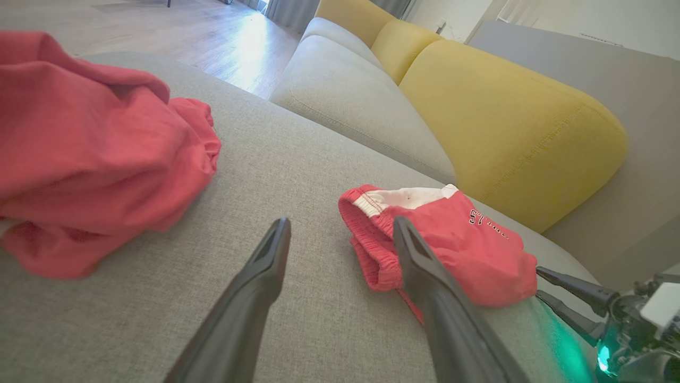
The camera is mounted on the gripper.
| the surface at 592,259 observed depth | 69.4 centimetres |
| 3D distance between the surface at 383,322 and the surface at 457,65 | 119.3 centimetres |
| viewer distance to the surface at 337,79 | 76.5 centimetres |
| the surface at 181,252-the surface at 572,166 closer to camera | the surface at 181,252 |
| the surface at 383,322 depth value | 20.2 centimetres |
